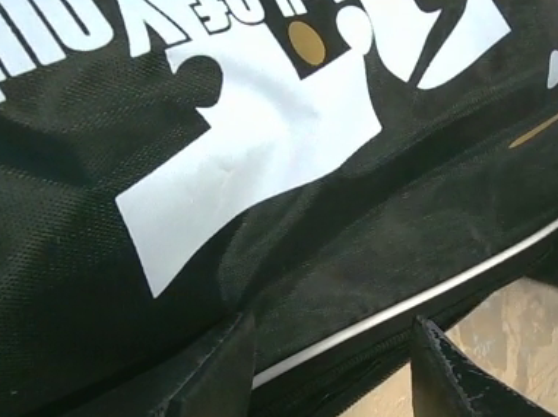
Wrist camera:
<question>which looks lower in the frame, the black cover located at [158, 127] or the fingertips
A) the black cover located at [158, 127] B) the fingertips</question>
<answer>B) the fingertips</answer>
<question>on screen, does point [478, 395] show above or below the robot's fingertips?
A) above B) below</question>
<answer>B) below</answer>
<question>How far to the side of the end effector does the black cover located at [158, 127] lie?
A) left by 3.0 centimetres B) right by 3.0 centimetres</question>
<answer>A) left by 3.0 centimetres</answer>
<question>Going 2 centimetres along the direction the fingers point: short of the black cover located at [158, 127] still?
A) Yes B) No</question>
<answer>B) No</answer>
